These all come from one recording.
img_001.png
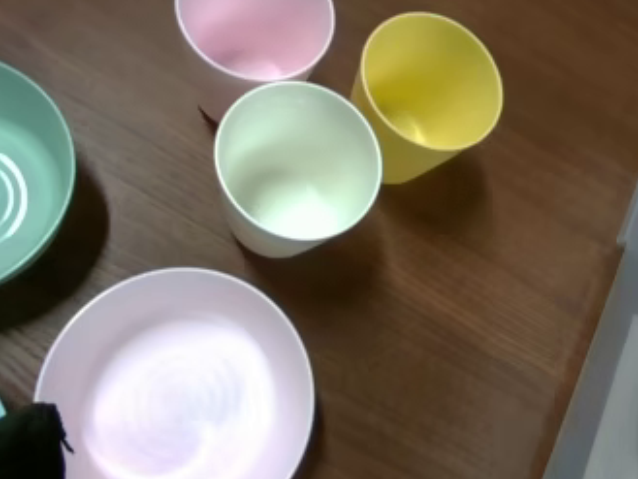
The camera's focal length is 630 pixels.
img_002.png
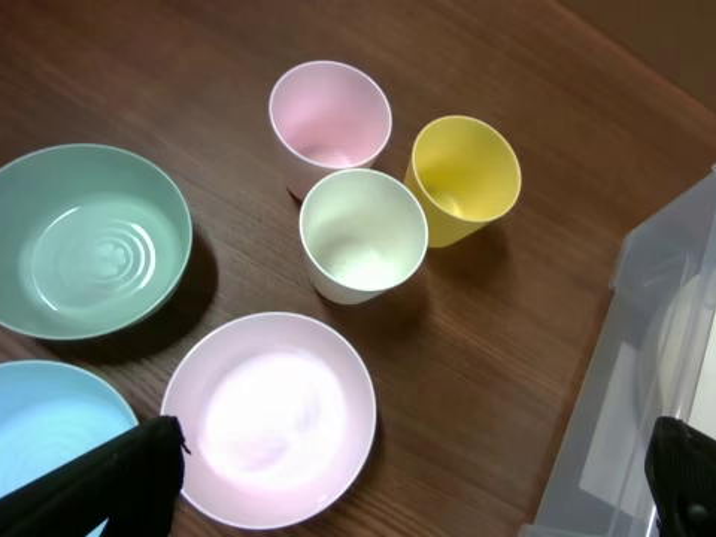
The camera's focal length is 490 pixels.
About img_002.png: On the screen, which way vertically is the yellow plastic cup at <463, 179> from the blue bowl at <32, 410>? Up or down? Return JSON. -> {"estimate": "up"}
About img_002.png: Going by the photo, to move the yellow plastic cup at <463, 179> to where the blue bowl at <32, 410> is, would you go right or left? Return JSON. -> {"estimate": "left"}
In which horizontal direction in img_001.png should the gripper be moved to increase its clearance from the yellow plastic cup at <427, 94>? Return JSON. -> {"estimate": "left"}
